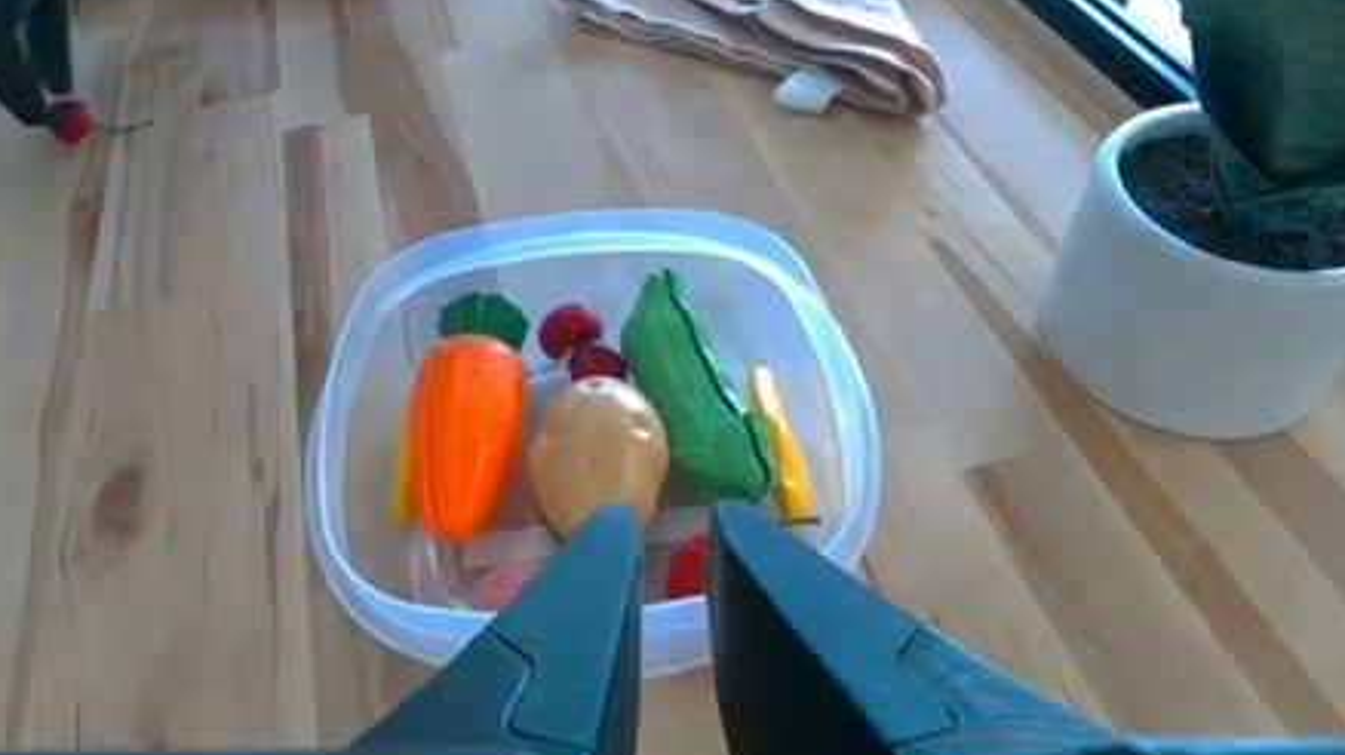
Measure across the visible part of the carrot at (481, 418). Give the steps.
True span ≈ 4.1 cm
Opposite edges: (409, 418), (523, 418)
Apparent span = 523 - 409 = 114 px
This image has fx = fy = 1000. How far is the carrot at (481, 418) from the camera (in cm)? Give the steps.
Depth = focal length · true span / apparent span = 1000 · 4.1 / 114 = 36.0 cm
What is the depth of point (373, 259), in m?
0.460
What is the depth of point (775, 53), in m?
0.548
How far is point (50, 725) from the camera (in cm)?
31.1
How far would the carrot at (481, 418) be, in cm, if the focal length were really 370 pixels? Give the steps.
Depth = focal length · true span / apparent span = 370 · 4.1 / 114 = 13.3 cm
